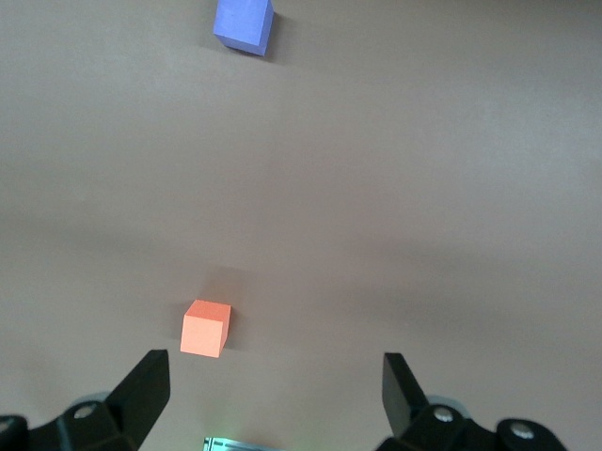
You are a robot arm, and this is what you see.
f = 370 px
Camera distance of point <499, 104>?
0.527 m
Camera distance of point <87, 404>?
0.114 m
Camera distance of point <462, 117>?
0.532 m
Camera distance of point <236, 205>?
0.567 m
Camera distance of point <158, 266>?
0.593 m
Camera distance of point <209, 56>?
0.516 m
